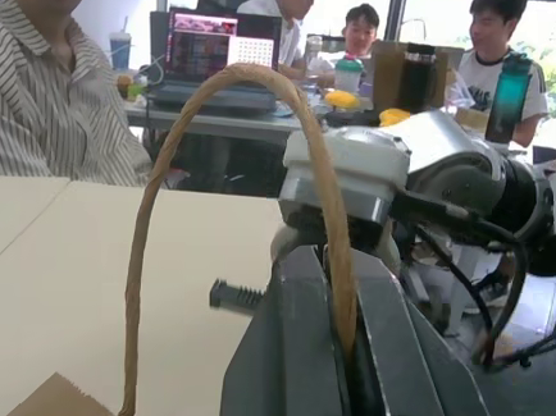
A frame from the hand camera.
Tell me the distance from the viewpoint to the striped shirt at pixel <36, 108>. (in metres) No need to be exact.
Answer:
0.87 metres.
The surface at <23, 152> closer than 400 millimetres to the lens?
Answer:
Nope.
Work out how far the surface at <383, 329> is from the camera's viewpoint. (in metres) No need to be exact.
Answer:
The camera is 0.07 metres from the surface at <383, 329>.
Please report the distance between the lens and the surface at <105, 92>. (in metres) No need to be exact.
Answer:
I'd say 1.01 metres.
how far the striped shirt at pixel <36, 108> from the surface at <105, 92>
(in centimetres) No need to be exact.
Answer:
Looks like 17 centimetres.
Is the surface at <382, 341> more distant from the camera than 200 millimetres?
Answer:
Nope.
